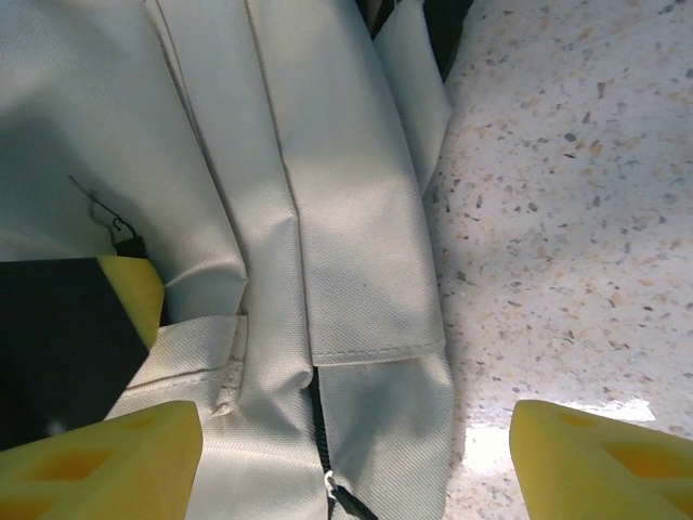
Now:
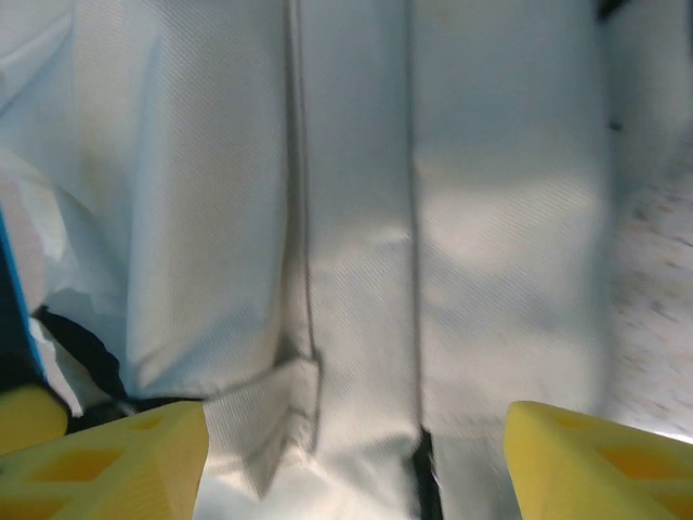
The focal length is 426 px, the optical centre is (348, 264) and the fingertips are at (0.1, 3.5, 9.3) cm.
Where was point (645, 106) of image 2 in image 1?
[416, 106]
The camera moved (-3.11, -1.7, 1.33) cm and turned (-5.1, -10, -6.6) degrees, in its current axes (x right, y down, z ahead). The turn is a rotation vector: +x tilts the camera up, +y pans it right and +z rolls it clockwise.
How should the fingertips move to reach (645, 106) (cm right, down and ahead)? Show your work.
In image 1: (416, 106)
Lens distortion: small
Without the rotation = (416, 106) rotated by (5.1, 10, 6.6) degrees = (522, 66)
Parallax in x = 522 - 645 = -123 px
Pixels from centre = 522 - 348 = 174 px
Depth = (focal length * move right - pixels from centre * move ahead) / parallax = (426 * (-3.11) - 174 * 1.33) / (-123) = (-1324.86 - 231.42) / (-123) = -1556.28 / (-123) = 12.7 cm
Right of the camera = (x - centre x) * depth / focal length = (645 - 348) * 12.7 / 426 = 8.9 cm
Down from the camera = (y - centre y) * depth / focal length = (106 - 264) * 12.7 / 426 = -4.7 cm
From the fingertips = (right, down, depth) - fingertips = (8.9, -4.7, 12.7) - (0.1, 3.5, 9.3) = (8.8, -8.2, 3.4) cm
If I closed now, would that point be between the fingertips? no
